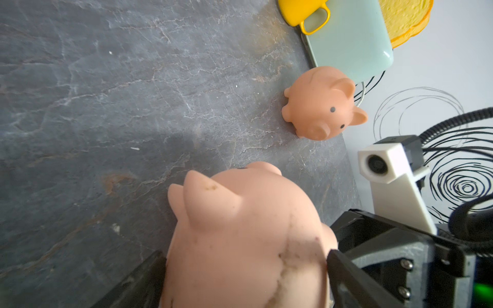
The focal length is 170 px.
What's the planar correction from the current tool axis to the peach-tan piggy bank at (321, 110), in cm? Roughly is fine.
Right: 11 cm, up: 3 cm.
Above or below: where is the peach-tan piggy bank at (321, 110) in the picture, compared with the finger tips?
Above.
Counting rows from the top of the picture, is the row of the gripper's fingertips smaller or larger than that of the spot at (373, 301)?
Smaller.
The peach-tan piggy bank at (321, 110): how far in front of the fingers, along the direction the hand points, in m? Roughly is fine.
0.19 m.
